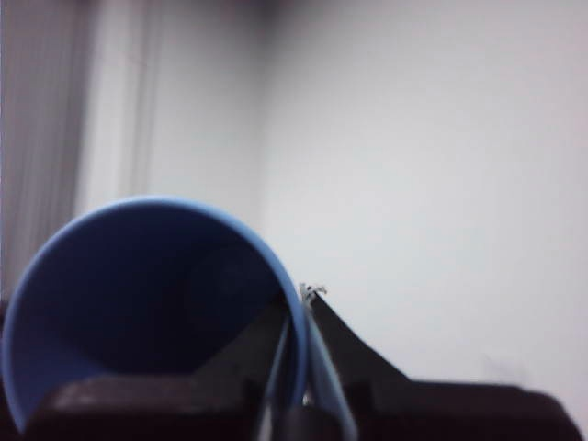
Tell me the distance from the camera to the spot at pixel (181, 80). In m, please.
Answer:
1.49 m
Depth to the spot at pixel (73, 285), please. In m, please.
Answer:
0.13 m
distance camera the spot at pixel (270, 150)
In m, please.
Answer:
1.70 m
